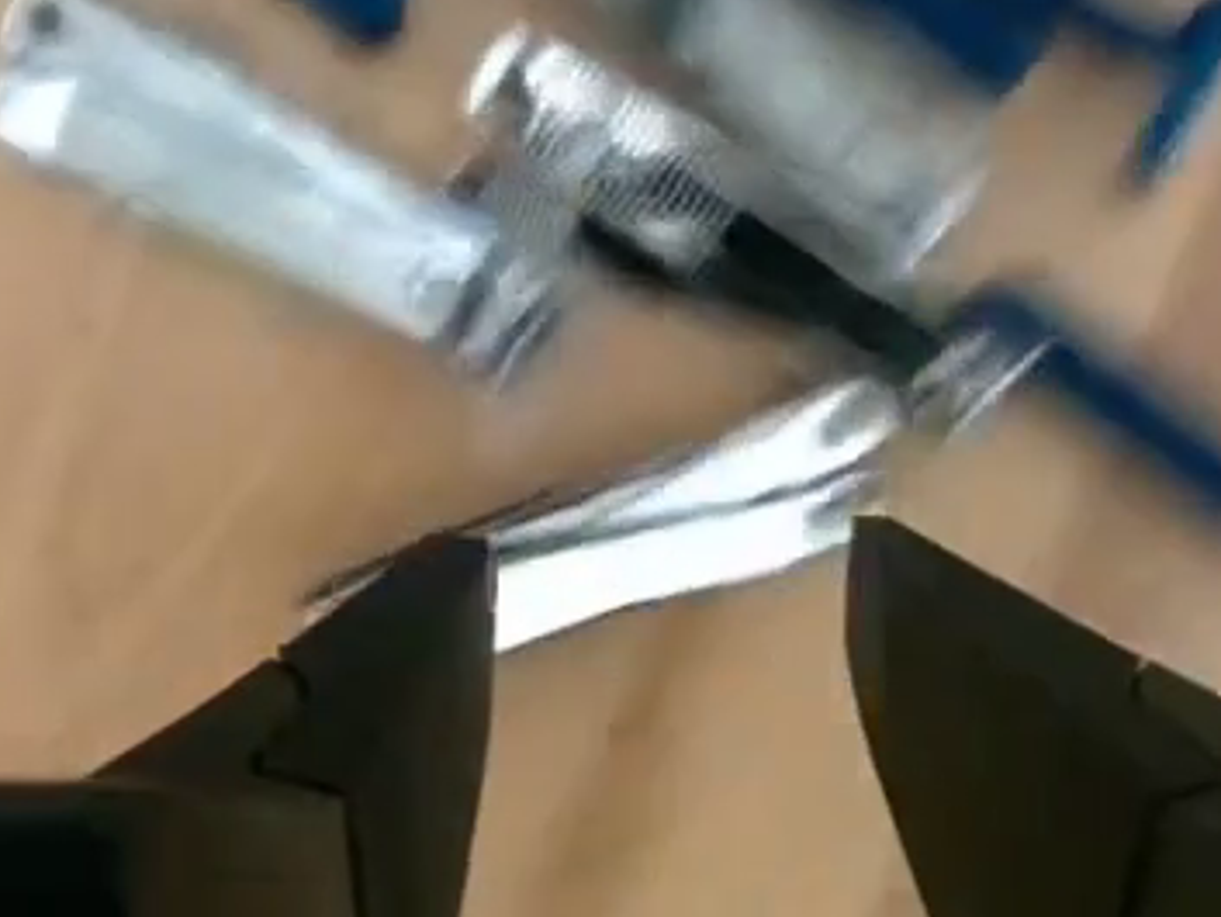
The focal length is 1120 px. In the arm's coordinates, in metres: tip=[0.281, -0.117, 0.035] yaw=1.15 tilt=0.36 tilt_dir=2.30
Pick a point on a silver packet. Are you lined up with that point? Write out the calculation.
Silver packet: at (696, 506)
Going straight down, the gripper lands at: (597, 499)
Offset right in the image ≈ 0.012 m
Offset up in the image ≈ -0.001 m
Image right, in the arm's axes = (cos(yaw), sin(yaw)) = (cos(1.15), sin(1.15)) = (0.408, 0.913)
Image up, in the arm's axes = (-sin(yaw), cos(yaw)) = (-0.913, 0.408)
Move = offset right × image right + offset up × image up = 0.012 × (0.408, 0.913) + (-0.001) × (-0.913, 0.408) = (0.006, 0.011) m
New position = tip + move = (0.281, -0.117) + (0.006, 0.011) = (0.287, -0.106) m
Length of the move = √(0.006² + 0.011²) = 0.013 m
Lined up (within 0.02 m)? 0.013 < 0.02, so yes
